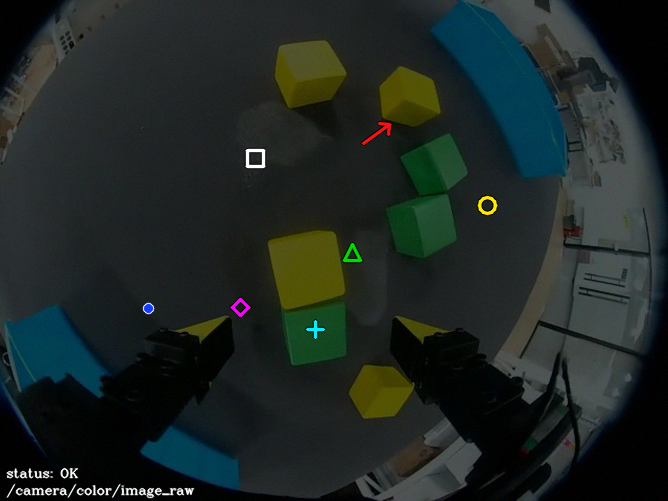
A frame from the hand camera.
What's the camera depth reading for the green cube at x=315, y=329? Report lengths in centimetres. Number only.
9.6
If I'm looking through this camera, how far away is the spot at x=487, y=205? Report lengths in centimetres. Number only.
15.4
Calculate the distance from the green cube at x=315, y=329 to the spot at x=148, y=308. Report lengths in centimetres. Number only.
10.4
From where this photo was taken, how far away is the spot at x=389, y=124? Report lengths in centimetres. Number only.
12.8
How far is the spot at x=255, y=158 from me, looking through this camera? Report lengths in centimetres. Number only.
11.1
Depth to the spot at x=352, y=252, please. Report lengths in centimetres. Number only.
12.7
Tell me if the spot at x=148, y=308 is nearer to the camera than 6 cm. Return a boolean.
False
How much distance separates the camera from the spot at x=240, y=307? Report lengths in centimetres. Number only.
11.5
